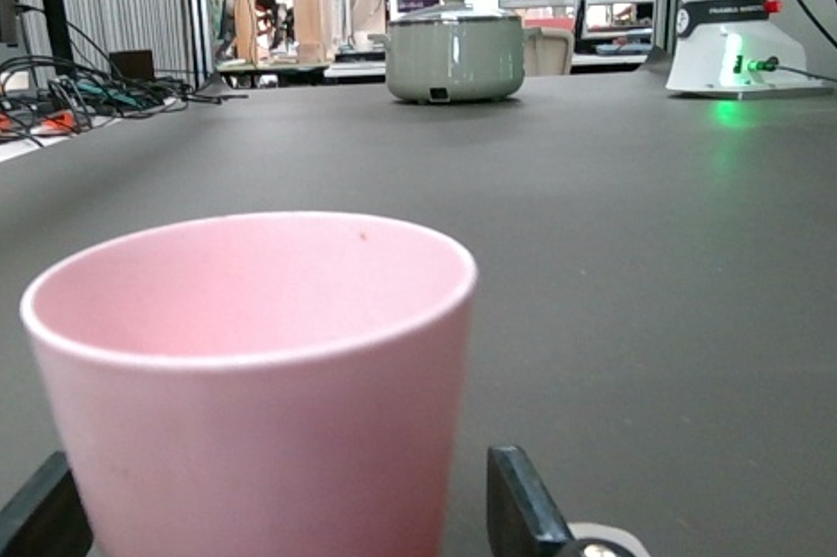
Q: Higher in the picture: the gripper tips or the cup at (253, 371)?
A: The cup at (253, 371)
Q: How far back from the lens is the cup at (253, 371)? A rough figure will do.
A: About 9 cm
